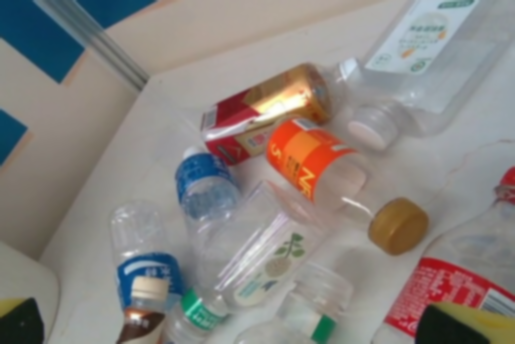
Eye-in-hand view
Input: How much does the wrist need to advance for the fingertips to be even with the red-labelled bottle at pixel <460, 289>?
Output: The red-labelled bottle at pixel <460, 289> is 8.4 centimeters ahead.
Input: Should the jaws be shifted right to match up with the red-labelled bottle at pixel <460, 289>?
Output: yes
